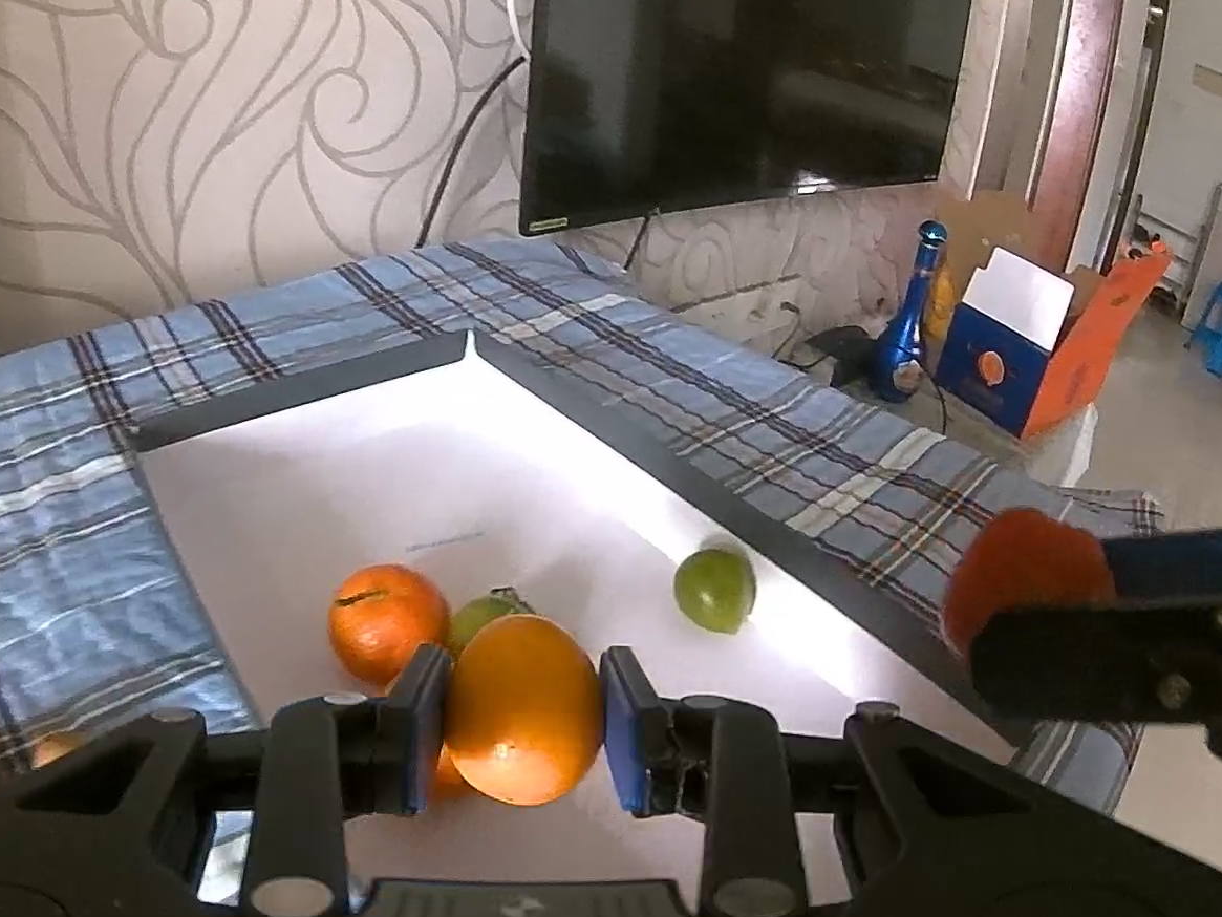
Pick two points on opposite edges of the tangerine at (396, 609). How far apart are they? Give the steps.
Physical size ≈ 3.7 cm
Edges: (336, 654), (432, 583)
Size in pixels = √((432 - 336)² + (654 - 583)²) = 119 px
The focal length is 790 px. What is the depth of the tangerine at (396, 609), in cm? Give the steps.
Depth = focal length · physical size / size in pixels = 790 · 3.7 / 119 = 24.6 cm
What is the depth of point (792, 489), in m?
0.35
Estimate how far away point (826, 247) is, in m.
1.17
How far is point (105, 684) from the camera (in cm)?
23.5
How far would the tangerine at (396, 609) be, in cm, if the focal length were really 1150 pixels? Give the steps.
Depth = focal length · physical size / size in pixels = 1150 · 3.7 / 119 = 35.8 cm
